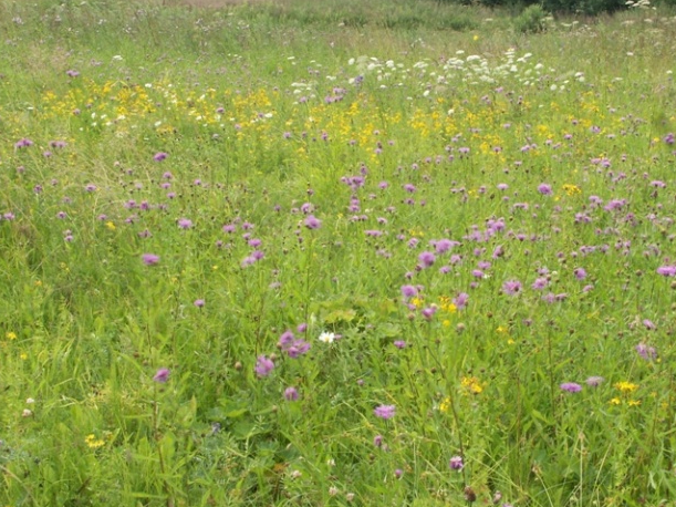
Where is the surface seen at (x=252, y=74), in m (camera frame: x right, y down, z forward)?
(-0.99, -2.11, 8.37)

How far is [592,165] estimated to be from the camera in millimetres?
4226

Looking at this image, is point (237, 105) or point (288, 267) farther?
point (237, 105)

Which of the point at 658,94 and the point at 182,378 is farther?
the point at 658,94

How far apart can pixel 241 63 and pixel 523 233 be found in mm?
6716

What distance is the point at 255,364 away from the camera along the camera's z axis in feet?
8.34

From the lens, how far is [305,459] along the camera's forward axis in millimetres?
2032

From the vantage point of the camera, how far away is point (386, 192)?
13.7ft

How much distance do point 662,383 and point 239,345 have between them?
4.97 ft

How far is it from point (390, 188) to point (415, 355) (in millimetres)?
2023

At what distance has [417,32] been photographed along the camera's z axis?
1280 centimetres

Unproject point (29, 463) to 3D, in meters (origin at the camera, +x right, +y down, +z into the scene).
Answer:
(-0.87, 0.60, 2.06)

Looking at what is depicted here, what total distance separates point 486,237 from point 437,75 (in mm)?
4756

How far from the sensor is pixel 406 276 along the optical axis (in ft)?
8.94

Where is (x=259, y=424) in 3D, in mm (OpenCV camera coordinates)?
(-252, 558, 2279)

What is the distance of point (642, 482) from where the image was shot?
6.13 feet

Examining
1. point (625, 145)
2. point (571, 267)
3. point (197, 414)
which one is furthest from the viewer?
point (625, 145)

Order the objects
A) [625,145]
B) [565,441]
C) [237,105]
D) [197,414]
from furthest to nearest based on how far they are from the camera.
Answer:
[237,105]
[625,145]
[197,414]
[565,441]

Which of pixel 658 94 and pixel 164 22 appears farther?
pixel 164 22

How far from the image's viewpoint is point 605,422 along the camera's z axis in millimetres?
1988

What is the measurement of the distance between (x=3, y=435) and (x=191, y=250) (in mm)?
1164

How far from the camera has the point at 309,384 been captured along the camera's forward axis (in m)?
2.27

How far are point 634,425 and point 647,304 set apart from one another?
653 millimetres
